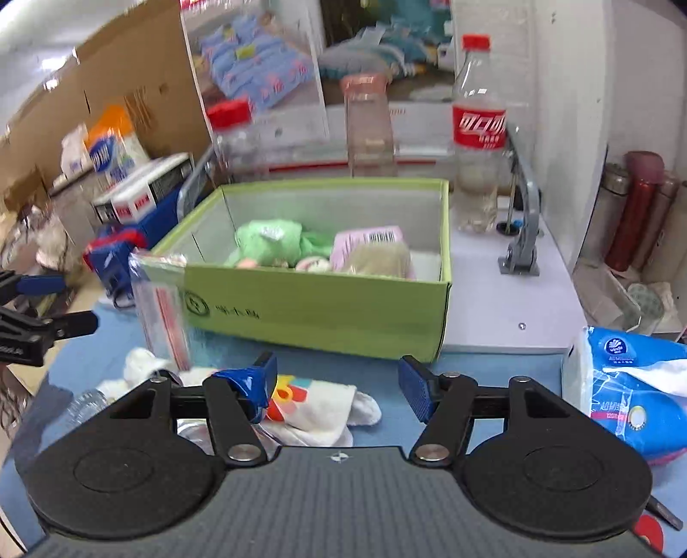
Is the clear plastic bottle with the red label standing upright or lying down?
Upright

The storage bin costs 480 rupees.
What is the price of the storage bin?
480 rupees

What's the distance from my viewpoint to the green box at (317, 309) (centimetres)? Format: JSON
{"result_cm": 23.8}

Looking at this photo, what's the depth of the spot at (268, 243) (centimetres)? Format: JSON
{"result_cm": 33.8}

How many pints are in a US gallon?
There are 8 pints in a US gallon.

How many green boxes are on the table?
One

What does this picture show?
A robot's view of a cluttered blue tabletop with a green box holding soft items, plastic bottles behind it, a blue packet to the right and black gripper parts in the foreground.

